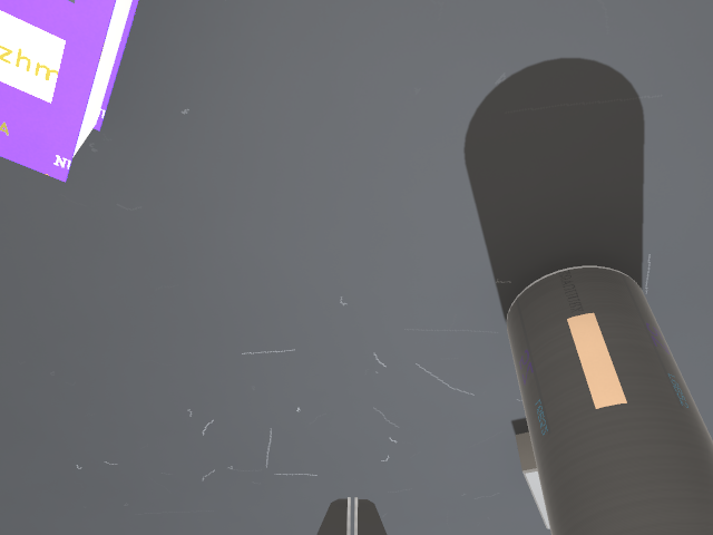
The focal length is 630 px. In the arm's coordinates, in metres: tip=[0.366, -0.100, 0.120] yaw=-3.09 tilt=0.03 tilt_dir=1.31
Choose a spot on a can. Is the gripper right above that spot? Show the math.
Can: pixel (608, 409)
Where the gripper would land: (361, 176)
Error right in the image ≈ 0.074 m
Error up in the image ≈ -0.036 m
Image right, in the arm's axes = (cos(yaw), sin(yaw)) = (cos(-3.09), sin(-3.09)) = (-0.999, -0.052)
Image up, in the arm's axes = (-sin(yaw), cos(yaw)) = (0.052, -0.999)
Move = error right × image right + error up × image up = 0.074 × (-0.999, -0.052) + (-0.036) × (0.052, -0.999) = (-0.076, 0.032) m
New position = tip + move = (0.366, -0.100) + (-0.076, 0.032) = (0.290, -0.068) m
Distance to move = √((-0.076)² + 0.032²) = 0.082 m
Lined up (within 0.02 m)? 0.082 ≥ 0.02, so no
